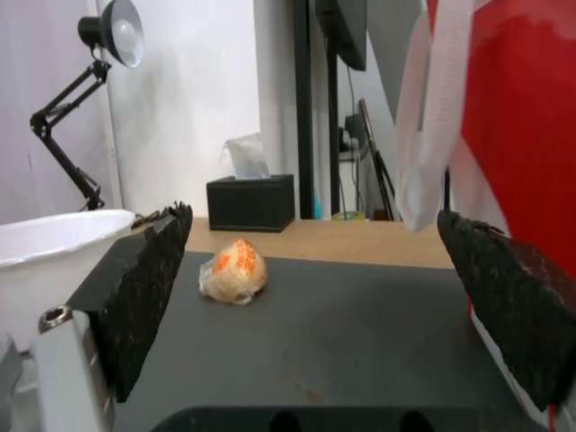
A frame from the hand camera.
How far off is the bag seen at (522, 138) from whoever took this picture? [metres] 0.149 metres.
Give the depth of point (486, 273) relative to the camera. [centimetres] 9.4 centimetres.
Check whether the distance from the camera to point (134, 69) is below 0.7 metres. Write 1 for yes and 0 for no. 0
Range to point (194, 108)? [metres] 0.879 metres.
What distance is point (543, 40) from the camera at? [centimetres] 13.5 centimetres.
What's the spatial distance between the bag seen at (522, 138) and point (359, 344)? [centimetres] 22.3 centimetres.
